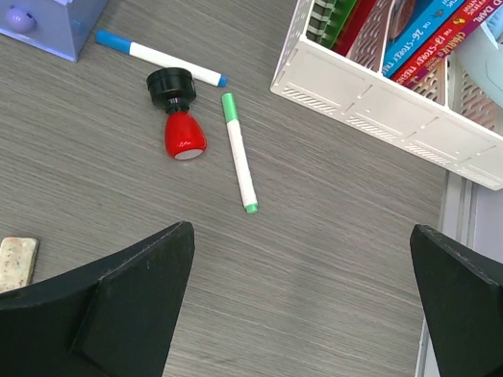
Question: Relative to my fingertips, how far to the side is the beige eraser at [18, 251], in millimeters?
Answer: left 206 mm

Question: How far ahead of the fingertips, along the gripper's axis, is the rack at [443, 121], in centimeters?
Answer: roughly 22 cm

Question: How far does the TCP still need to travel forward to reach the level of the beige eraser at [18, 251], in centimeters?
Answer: roughly 5 cm

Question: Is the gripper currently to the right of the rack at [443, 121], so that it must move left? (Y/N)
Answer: N

